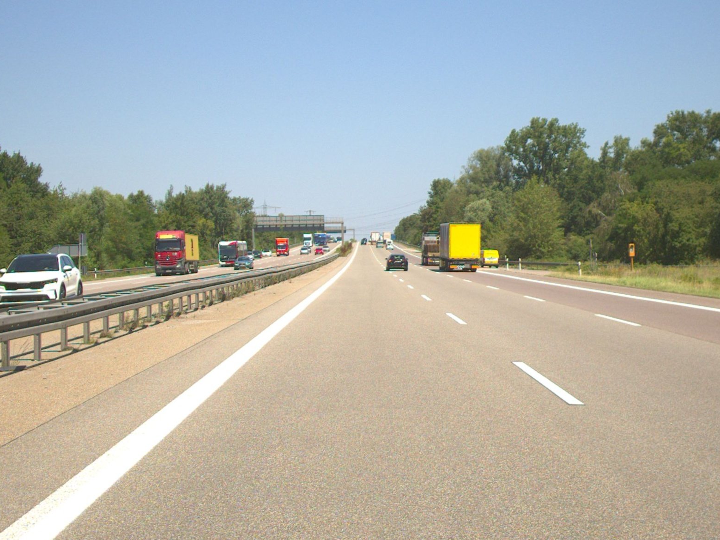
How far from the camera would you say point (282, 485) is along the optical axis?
406 inches

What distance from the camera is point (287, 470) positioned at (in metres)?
11.0

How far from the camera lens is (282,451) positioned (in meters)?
12.0

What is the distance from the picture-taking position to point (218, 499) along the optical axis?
383 inches

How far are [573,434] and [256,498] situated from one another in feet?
13.9

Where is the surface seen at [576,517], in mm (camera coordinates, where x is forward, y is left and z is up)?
(9006, -1231, -1403)

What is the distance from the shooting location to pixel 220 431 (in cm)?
1333

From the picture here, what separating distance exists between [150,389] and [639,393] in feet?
17.5

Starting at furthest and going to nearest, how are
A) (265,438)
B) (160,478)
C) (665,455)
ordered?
(265,438) → (665,455) → (160,478)

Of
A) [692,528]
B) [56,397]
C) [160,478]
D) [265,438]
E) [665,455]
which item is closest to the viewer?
[692,528]

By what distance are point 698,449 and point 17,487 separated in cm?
527

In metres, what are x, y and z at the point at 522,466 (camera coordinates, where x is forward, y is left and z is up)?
(11.24, -1.15, -1.39)

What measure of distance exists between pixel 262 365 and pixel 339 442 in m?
8.34

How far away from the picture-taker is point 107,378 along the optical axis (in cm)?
1880

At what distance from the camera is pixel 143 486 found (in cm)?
1012

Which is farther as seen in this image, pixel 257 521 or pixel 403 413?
pixel 403 413

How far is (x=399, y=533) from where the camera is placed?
857 cm

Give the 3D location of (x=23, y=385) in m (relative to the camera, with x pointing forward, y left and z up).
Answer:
(17.89, 3.79, -1.29)

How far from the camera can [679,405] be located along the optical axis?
52.1 ft

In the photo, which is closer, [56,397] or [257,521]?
[257,521]

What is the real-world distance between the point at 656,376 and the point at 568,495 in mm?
10015

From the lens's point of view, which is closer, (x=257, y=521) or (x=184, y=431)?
(x=257, y=521)

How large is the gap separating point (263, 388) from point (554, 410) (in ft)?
12.1
